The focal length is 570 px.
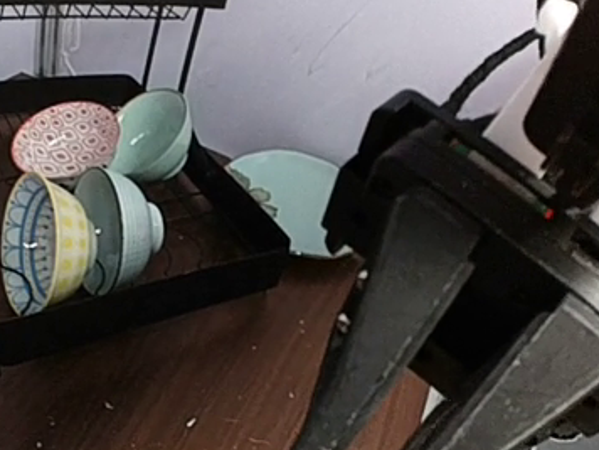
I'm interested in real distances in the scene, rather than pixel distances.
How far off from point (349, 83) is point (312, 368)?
36.5cm

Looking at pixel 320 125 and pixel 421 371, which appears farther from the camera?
pixel 320 125

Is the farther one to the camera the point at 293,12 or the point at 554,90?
the point at 293,12

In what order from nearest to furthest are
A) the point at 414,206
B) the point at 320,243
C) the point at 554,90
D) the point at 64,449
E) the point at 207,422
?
the point at 554,90
the point at 414,206
the point at 64,449
the point at 207,422
the point at 320,243

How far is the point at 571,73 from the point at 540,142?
0.75 inches

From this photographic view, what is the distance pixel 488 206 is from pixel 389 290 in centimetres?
3.0

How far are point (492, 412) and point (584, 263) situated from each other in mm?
44

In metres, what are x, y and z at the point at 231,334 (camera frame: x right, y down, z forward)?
(-0.064, 0.101, 0.516)

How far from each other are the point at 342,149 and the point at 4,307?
18.20 inches

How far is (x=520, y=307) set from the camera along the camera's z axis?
12.2cm

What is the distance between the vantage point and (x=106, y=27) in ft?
2.568

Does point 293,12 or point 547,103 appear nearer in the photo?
point 547,103

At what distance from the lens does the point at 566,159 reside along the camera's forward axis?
92 mm

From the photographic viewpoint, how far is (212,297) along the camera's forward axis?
1.616ft

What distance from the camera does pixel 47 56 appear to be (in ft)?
2.657

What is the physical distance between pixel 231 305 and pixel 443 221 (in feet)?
1.458

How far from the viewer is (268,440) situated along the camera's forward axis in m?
0.437

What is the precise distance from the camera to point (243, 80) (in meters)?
0.750

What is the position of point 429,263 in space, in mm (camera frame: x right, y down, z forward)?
(27, 8, 114)

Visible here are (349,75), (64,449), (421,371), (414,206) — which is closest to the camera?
(414,206)

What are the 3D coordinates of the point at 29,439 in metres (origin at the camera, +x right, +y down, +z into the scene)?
(-0.209, 0.158, 0.378)

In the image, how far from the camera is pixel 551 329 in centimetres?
10.6

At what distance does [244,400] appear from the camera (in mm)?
464
